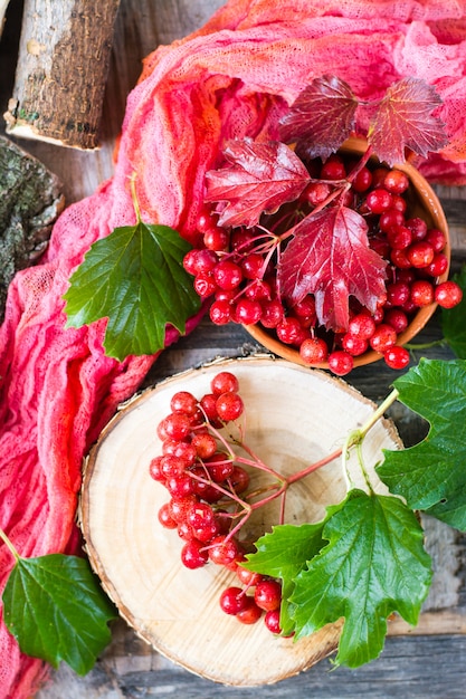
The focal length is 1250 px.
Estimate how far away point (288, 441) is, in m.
0.508
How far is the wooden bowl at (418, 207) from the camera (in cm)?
49.7
